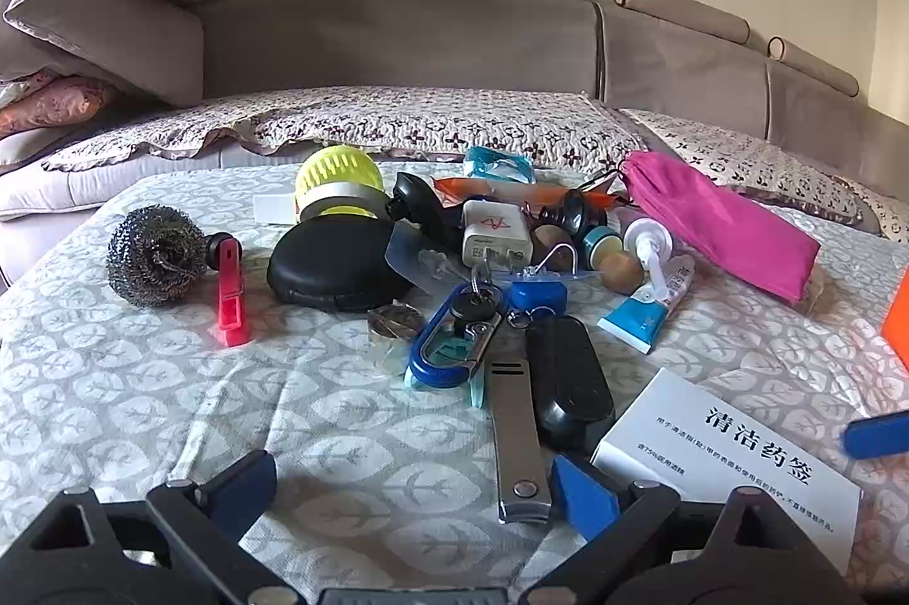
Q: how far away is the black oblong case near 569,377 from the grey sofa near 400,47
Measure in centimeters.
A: About 134.2 centimeters.
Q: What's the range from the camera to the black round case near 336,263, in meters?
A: That's 0.199 meters.
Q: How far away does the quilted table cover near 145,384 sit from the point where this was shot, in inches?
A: 6.5 inches, roughly.
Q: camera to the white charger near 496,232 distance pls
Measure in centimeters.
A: Maybe 22.3 centimeters.
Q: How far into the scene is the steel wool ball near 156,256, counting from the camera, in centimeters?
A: Depth: 18.8 centimeters.
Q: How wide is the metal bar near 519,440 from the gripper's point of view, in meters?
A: roughly 0.014 meters
